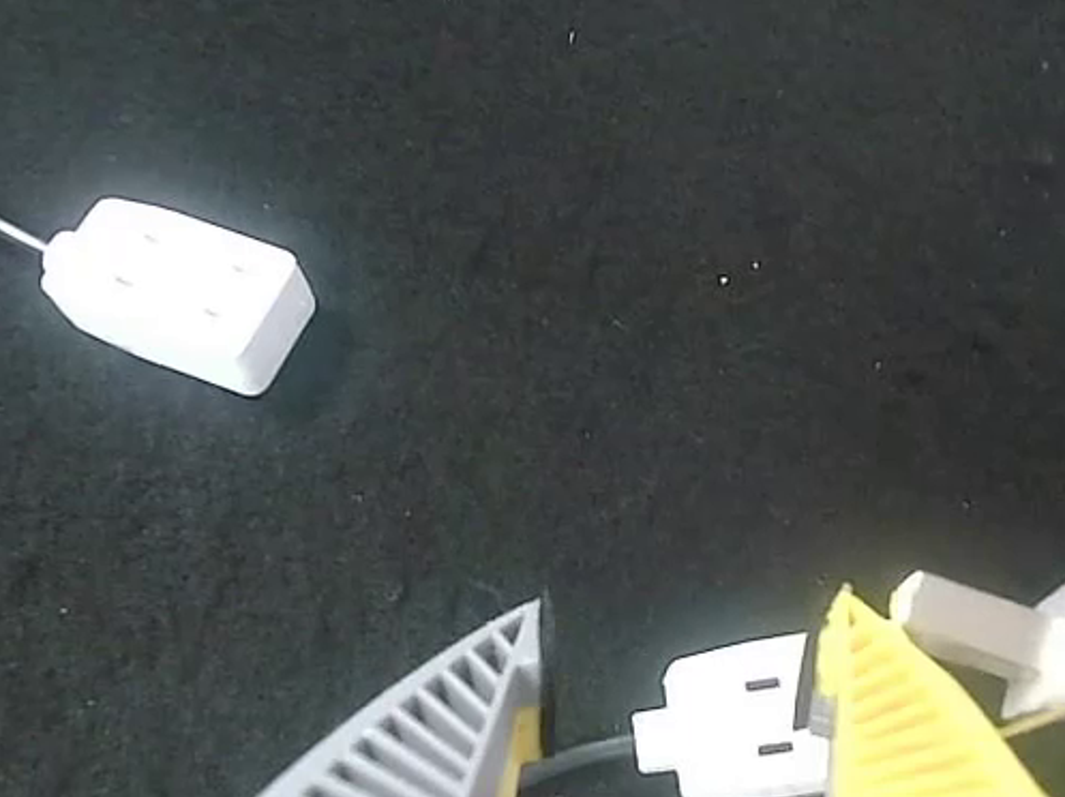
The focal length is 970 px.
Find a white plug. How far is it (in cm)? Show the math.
Location: (211, 303)
Opposite edges: (48, 245), (298, 334)
Apparent span = √((298 - 48)² + (334 - 245)²) = 265 px
Physical span ≈ 5.5 cm
Depth = focal length · physical span / apparent span = 970 · 5.5 / 265 = 20.1 cm
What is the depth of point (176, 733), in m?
0.185
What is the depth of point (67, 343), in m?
0.217
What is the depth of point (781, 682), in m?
0.177
